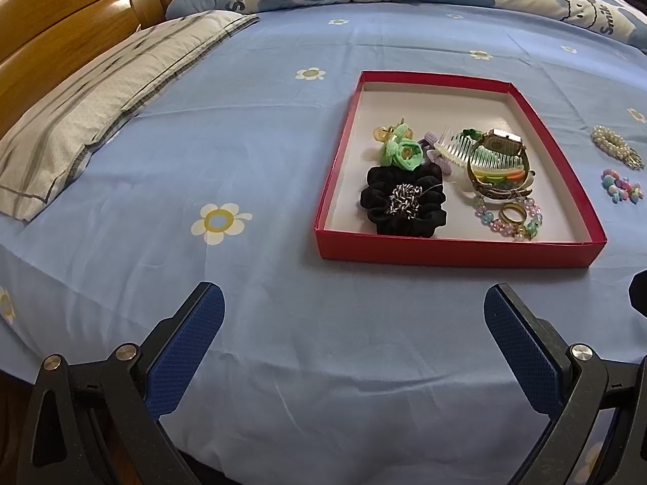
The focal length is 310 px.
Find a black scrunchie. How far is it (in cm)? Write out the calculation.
Pixel: (375, 198)
Edges: (360, 202), (445, 199)
Apparent size = √((445 − 360)² + (202 − 199)²) = 85 px
Real size ≈ 6.3 cm
Depth = focal length × real size / apparent size = 310 × 6.3 / 85 = 23.0 cm
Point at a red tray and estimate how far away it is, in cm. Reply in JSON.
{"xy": [387, 100], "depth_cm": 38.1}
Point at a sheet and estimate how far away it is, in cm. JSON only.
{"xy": [344, 385], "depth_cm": 14.6}
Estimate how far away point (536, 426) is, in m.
0.11
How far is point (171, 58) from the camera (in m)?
0.49
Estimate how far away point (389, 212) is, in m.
0.22
